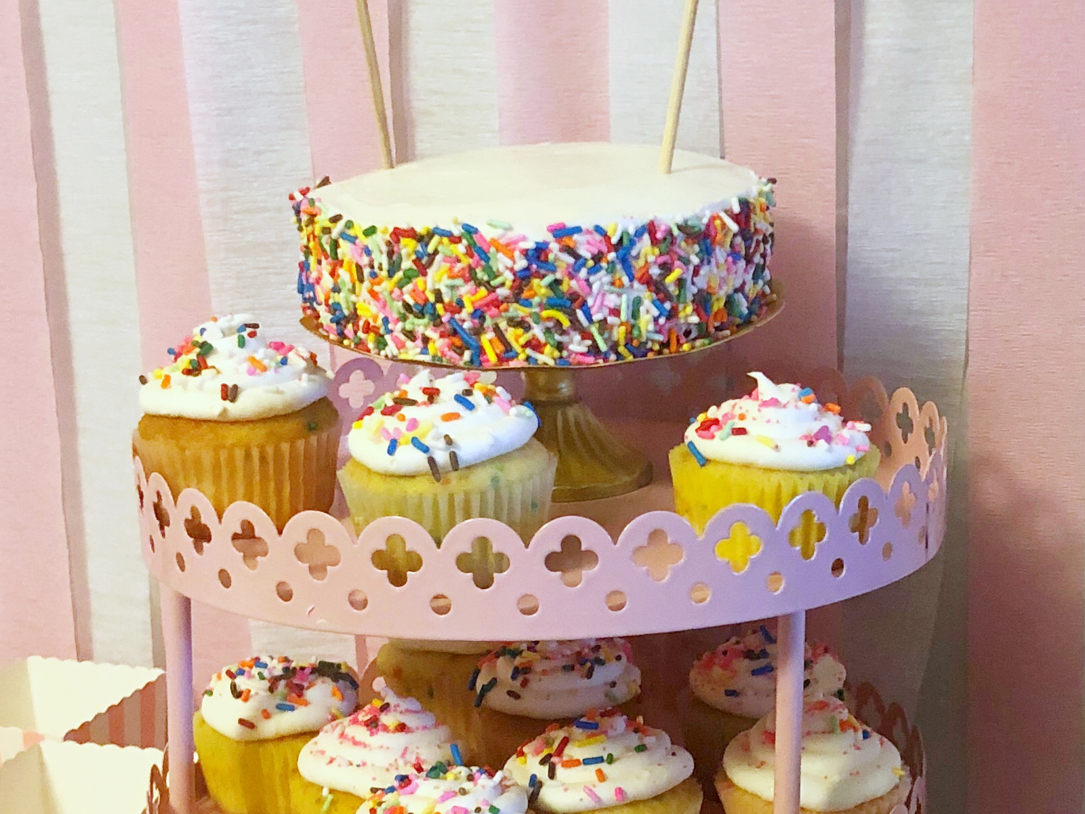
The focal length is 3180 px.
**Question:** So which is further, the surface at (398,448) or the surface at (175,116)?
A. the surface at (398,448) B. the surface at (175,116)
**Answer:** B.

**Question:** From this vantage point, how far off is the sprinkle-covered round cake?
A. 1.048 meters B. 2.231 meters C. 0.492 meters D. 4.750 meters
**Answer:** A.

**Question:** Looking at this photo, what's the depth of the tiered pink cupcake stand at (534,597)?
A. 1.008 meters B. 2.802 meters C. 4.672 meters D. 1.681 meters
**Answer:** A.

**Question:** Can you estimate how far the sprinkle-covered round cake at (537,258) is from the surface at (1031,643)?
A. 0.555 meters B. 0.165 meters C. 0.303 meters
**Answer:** C.

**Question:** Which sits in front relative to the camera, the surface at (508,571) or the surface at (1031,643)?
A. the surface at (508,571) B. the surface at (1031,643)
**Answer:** A.

